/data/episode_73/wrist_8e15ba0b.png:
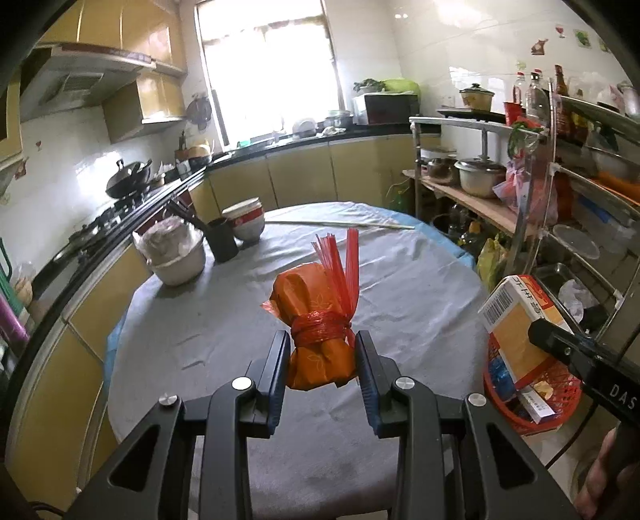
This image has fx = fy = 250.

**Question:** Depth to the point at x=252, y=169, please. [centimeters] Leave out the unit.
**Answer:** 152.7

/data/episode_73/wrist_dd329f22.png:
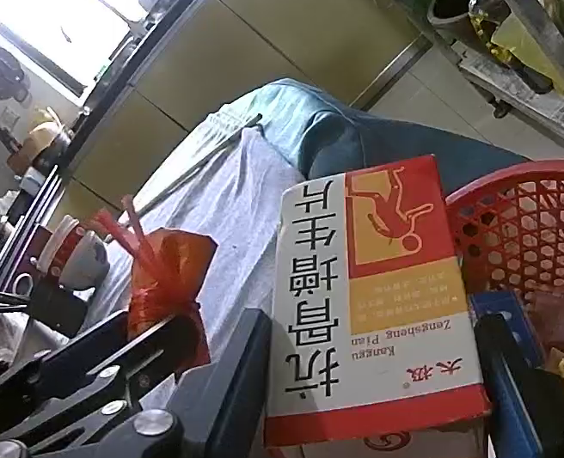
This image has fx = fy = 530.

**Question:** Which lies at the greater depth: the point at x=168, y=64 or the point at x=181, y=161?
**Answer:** point at x=168, y=64

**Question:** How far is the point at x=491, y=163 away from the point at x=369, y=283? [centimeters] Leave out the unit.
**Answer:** 48.7

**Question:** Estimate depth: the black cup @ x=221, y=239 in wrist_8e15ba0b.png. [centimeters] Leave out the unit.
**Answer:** 61.8

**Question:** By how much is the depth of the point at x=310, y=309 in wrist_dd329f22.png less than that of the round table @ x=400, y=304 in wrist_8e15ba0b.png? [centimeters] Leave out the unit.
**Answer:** 28.9

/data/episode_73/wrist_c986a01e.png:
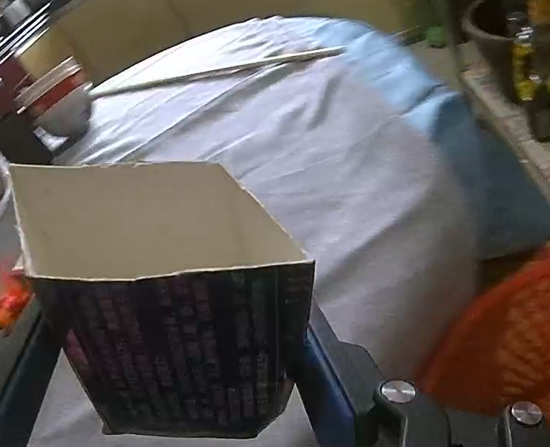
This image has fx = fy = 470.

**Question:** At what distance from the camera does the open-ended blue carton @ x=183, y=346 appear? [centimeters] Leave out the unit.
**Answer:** 9.5

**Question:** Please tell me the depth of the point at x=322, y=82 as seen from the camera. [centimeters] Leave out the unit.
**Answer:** 46.9

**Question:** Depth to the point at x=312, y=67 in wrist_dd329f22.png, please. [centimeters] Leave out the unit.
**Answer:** 177.7

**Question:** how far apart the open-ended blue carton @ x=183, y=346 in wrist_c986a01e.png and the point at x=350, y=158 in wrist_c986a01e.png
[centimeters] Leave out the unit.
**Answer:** 30.2

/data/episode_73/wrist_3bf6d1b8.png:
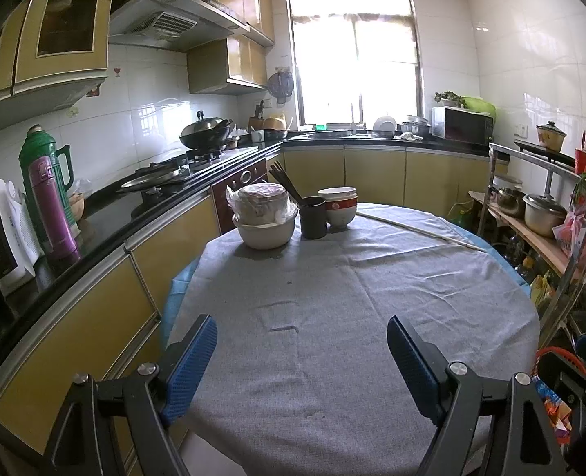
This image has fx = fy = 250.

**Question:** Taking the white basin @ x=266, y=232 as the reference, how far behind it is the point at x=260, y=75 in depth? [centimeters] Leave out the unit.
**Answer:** 121.3

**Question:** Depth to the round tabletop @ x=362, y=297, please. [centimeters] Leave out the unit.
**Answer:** 47.7

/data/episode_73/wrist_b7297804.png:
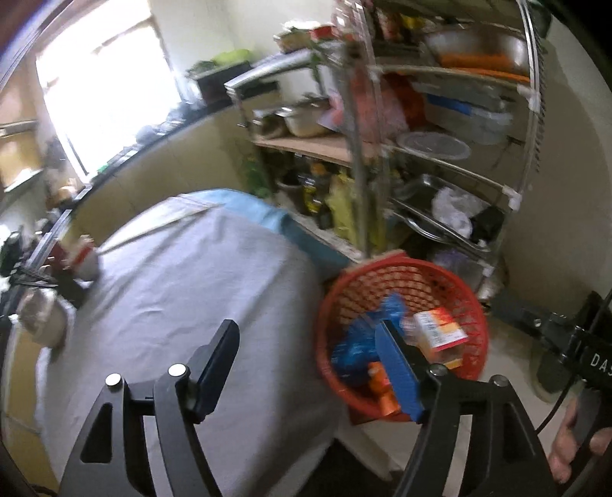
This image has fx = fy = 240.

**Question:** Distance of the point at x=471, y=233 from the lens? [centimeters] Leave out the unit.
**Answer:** 43.7

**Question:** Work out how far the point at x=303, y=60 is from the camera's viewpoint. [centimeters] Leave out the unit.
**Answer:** 41.0

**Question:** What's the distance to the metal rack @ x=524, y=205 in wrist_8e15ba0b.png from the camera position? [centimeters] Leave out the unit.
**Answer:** 47.3

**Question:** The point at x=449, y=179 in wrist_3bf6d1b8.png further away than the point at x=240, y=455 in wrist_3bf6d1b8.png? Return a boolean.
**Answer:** True

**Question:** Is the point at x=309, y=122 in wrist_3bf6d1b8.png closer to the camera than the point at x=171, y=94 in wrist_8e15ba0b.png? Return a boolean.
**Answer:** False

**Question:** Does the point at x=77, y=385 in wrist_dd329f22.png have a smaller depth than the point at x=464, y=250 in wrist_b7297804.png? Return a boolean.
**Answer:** True

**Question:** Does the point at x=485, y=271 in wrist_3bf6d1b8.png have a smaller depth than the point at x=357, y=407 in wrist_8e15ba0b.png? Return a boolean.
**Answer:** False

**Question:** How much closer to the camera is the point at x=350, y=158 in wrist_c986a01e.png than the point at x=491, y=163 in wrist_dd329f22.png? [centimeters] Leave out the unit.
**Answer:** 17.6

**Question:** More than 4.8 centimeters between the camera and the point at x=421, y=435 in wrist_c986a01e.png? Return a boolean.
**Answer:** True

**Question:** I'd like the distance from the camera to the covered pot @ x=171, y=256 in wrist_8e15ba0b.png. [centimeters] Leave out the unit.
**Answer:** 53.1

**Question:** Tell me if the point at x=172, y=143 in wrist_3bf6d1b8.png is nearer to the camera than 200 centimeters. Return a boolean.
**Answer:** True

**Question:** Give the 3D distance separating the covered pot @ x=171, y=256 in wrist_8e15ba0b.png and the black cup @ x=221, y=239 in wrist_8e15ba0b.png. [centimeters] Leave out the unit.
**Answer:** 14.4

